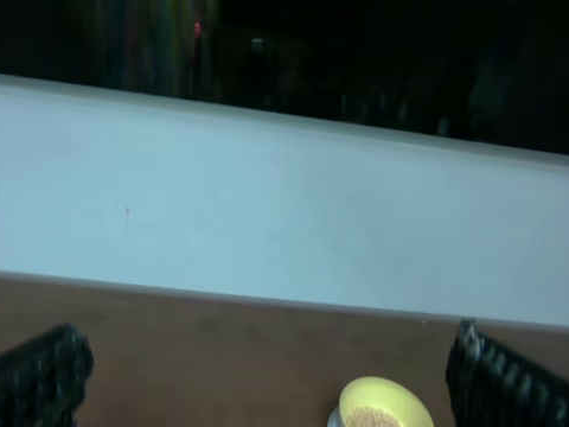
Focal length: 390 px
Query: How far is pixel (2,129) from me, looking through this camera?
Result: 24.6 inches
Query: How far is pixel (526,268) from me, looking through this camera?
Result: 32.6 inches
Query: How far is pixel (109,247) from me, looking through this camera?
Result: 28.7 inches
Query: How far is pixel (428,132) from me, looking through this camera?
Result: 27.7 inches
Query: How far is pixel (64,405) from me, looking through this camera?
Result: 3.2 inches
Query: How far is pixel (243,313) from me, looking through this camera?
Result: 29.4 inches
